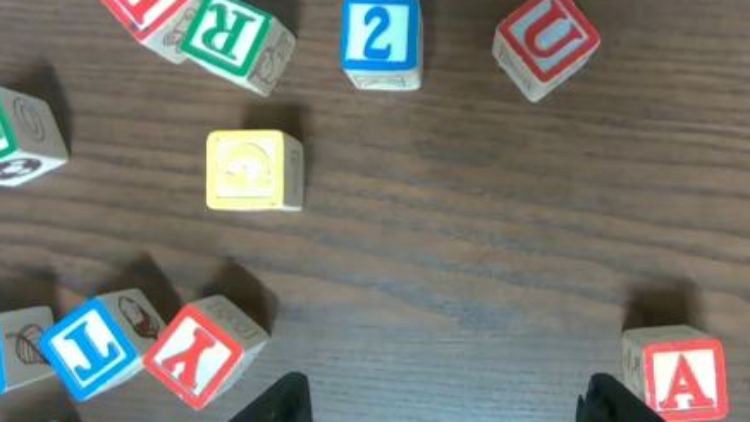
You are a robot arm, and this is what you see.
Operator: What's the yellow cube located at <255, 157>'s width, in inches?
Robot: 1.5
